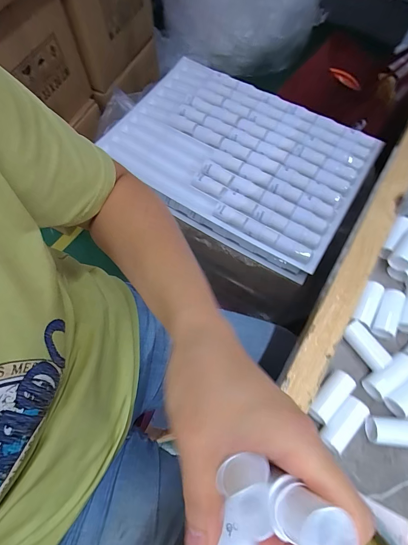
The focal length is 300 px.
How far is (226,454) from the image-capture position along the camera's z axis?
0.472 ft

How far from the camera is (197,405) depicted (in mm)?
147

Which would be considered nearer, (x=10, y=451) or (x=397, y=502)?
(x=10, y=451)

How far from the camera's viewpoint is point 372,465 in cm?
26.2

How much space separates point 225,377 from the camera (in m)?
0.154

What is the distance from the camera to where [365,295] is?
0.300 meters

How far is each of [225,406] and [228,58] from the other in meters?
1.529

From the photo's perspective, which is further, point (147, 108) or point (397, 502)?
point (147, 108)

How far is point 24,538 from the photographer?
0.263m

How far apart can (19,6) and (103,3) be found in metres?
0.260

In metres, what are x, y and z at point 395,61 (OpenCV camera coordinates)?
(0.430, -0.474, 0.689)

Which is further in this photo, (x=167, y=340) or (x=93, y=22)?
(x=93, y=22)

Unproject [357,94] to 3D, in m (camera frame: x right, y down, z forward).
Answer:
(0.362, -0.419, 0.719)

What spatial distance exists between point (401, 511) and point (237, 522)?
7.51 inches

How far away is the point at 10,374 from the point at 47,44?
0.827 m

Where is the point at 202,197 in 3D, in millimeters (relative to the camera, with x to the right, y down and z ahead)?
(-2, -132, 526)

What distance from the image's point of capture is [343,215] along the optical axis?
51.9 centimetres

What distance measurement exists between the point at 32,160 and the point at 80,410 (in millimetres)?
223

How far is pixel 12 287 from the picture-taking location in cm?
18.9

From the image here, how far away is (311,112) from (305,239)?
0.267 metres

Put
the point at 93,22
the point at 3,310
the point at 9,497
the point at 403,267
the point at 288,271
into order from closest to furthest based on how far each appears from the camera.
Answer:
the point at 3,310
the point at 9,497
the point at 403,267
the point at 288,271
the point at 93,22

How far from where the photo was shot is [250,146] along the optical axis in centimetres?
54.1

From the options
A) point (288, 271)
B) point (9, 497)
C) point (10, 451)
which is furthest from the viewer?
point (288, 271)
